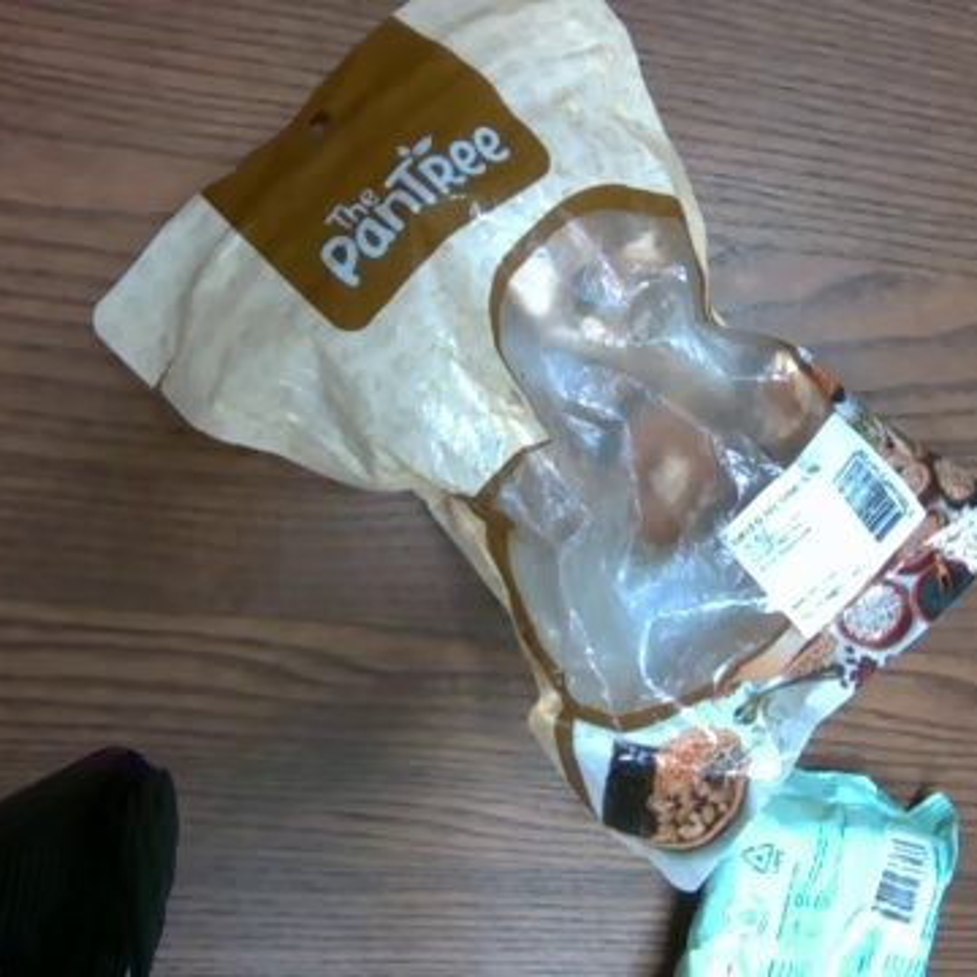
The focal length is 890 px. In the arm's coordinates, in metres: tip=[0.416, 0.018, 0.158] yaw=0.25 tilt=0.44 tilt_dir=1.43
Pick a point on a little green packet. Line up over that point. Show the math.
Little green packet: pixel (834, 877)
Going straight down, the gripper lands at: (489, 593)
Gap right in the image ≈ 0.101 m
Gap up in the image ≈ -0.088 m
Image right, in the arm's axes = (cos(yaw), sin(yaw)) = (cos(0.25), sin(0.25)) = (0.969, 0.247)
Image up, in the arm's axes = (-sin(yaw), cos(yaw)) = (-0.247, 0.969)
Move = gap right · image right + gap up · image up = 0.101 · (0.969, 0.247) + (-0.088) · (-0.247, 0.969) = (0.120, -0.060) m
New position = tip + move = (0.416, 0.018) + (0.120, -0.060) = (0.536, -0.042) m
Length of the move = √(0.120² + (-0.060)²) = 0.134 m
Lined up before moving (within 0.02 m)? 0.134 ≥ 0.02, so no
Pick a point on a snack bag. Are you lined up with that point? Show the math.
Snack bag: pixel (411, 313)
Going straight down, the gripper lands at: (489, 593)
Gap right in the image ≈ -0.019 m
Gap up in the image ≈ 0.068 m
Image right, in the arm's axes = (cos(yaw), sin(yaw)) = (cos(0.25), sin(0.25)) = (0.969, 0.247)
Image up, in the arm's axes = (-sin(yaw), cos(yaw)) = (-0.247, 0.969)
Move = gap right · image right + gap up · image up = -0.019 · (0.969, 0.247) + 0.068 · (-0.247, 0.969) = (-0.035, 0.061) m
New position = tip + move = (0.416, 0.018) + (-0.035, 0.061) = (0.381, 0.079) m
Length of the move = √((-0.035)² + 0.061²) = 0.070 m
Lined up (within 0.02 m)? 0.070 ≥ 0.02, so no
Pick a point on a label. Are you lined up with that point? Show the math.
Label: pixel (829, 525)
Going straight down, the gripper lands at: (489, 593)
Gap right in the image ≈ 0.088 m
Gap up in the image ≈ 0.019 m
Image right, in the arm's axes = (cos(yaw), sin(yaw)) = (cos(0.25), sin(0.25)) = (0.969, 0.247)
Image up, in the arm's axes = (-sin(yaw), cos(yaw)) = (-0.247, 0.969)
Move = gap right · image right + gap up · image up = 0.088 · (0.969, 0.247) + 0.019 · (-0.247, 0.969) = (0.081, 0.040) m
New position = tip + move = (0.416, 0.018) + (0.081, 0.040) = (0.497, 0.058) m
Length of the move = √(0.081² + 0.040²) = 0.090 m
Lined up (within 0.02 m)? 0.090 ≥ 0.02, so no
